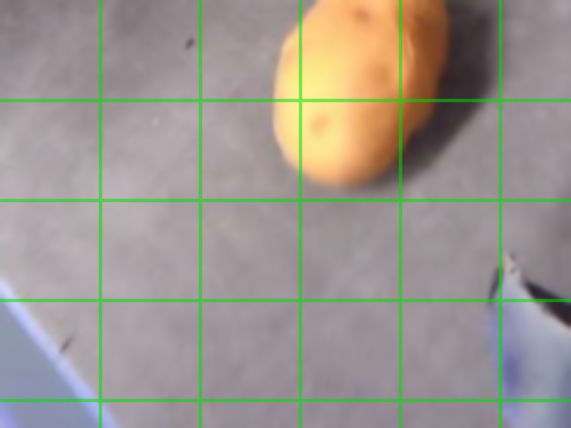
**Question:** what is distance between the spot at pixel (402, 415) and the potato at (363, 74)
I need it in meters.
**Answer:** 0.131 meters

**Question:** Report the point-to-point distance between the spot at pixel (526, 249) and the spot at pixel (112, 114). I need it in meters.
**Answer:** 0.213 meters

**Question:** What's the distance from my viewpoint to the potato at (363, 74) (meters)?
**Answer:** 0.353 meters

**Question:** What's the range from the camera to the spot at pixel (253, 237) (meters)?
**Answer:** 0.406 meters

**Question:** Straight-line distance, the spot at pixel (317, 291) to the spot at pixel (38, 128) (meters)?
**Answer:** 0.183 meters

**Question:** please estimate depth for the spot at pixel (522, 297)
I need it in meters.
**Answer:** 0.128 meters

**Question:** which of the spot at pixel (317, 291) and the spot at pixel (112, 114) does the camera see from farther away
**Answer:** The spot at pixel (112, 114)

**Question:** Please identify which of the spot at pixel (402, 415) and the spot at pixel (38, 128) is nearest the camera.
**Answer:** The spot at pixel (402, 415)

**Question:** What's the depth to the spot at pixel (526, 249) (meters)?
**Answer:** 0.366 meters

